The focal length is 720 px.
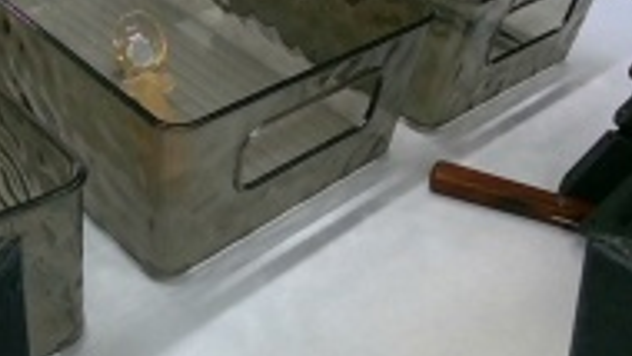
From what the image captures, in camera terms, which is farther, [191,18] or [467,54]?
[191,18]

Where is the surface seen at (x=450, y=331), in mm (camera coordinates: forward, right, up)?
(289, 53, -61)

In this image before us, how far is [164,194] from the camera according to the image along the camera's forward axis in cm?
25.0

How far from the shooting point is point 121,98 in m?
0.24

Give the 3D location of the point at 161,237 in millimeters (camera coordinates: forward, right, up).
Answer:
(264, -58, -22)

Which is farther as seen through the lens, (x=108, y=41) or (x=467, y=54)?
(x=108, y=41)

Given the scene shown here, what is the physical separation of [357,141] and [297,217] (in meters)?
0.05

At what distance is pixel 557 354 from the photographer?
0.950ft

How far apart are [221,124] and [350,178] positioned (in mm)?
120

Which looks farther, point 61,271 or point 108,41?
point 108,41

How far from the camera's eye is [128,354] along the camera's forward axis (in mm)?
252

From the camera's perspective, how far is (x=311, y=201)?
0.33 m

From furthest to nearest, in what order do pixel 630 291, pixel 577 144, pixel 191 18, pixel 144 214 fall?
pixel 191 18 > pixel 577 144 > pixel 144 214 > pixel 630 291

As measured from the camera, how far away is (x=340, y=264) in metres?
0.31

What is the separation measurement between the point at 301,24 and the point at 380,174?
92mm

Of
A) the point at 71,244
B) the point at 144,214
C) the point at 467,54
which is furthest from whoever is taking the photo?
the point at 467,54

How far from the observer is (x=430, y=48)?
364mm

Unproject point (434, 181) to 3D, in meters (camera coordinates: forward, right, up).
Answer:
(0.351, 0.055, -0.002)

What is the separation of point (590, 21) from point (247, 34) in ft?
0.84

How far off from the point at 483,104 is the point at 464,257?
13.1cm

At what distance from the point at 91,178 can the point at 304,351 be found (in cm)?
10.7

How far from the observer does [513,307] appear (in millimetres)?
305

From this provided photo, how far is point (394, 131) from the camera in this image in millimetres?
388
